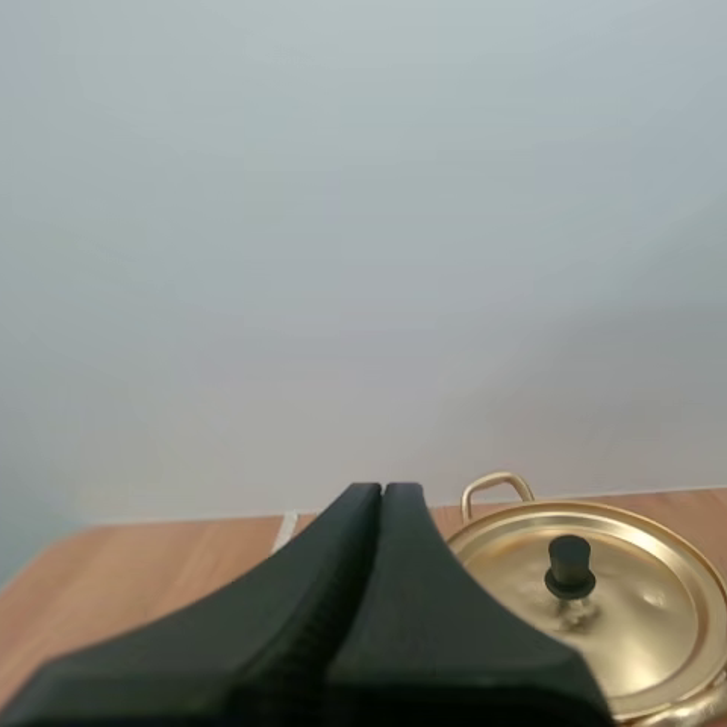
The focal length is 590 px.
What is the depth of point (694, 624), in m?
0.303
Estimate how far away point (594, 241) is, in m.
0.458
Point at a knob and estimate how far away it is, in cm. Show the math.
Pixel: (567, 562)
Opposite edges: (569, 535), (569, 600)
Size in the image = 600 - 535 = 65 px
Actual size ~ 3.4 cm
Distance from the camera = focal length * actual size / size in the image = 590 * 3.4 / 65 = 30.9 cm
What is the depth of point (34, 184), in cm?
43.3
